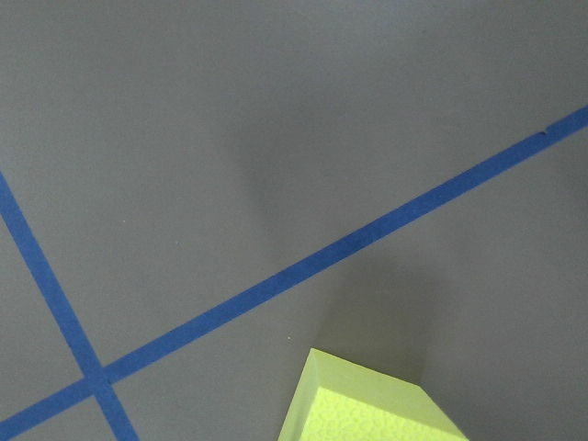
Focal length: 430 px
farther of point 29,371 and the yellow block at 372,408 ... Point 29,371
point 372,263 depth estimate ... 22.4 centimeters
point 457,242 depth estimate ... 22.5 centimeters
